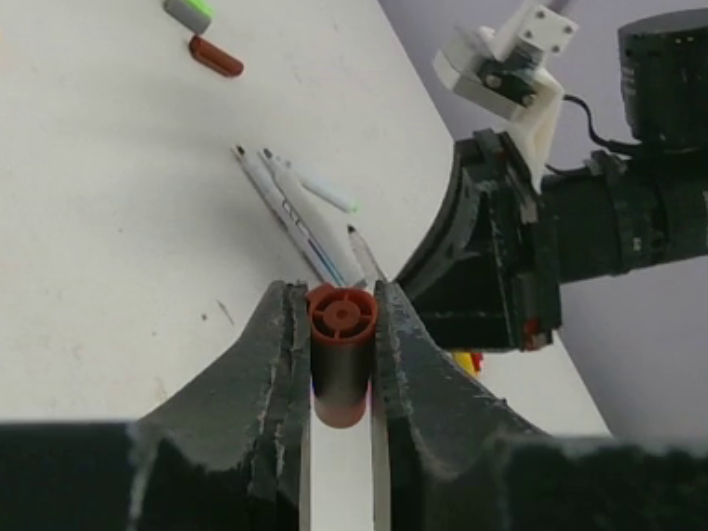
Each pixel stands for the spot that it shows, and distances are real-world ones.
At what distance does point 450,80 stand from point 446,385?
0.817 ft

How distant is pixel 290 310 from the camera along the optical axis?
0.123m

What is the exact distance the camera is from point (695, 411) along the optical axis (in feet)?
2.481

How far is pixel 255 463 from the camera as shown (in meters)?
0.063

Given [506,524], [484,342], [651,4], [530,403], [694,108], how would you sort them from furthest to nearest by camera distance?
[651,4] → [530,403] → [484,342] → [694,108] → [506,524]

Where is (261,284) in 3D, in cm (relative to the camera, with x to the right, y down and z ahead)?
(-5.2, 1.0, 40.9)

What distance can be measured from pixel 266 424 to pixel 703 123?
302 millimetres

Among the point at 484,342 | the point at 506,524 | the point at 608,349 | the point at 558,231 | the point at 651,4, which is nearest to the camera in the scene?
the point at 506,524

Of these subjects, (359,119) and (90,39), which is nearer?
(90,39)

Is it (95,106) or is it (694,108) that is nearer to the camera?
(694,108)

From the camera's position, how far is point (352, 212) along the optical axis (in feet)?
1.755

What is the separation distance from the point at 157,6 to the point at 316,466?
30.1 cm

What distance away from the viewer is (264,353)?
102 mm

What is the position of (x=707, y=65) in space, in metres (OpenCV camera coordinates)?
(0.153, -0.086, 0.309)

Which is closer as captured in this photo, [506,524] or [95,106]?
[506,524]

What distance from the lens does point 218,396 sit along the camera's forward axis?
0.288ft

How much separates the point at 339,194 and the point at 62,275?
24.8cm

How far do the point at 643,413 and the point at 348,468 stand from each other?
1.630 ft

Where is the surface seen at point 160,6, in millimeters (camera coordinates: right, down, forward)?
(-126, -169, 462)

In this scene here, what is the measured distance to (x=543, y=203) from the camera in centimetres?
32.8

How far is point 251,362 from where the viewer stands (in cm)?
9.9

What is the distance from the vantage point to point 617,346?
2.594 ft

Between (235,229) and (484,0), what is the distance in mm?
551
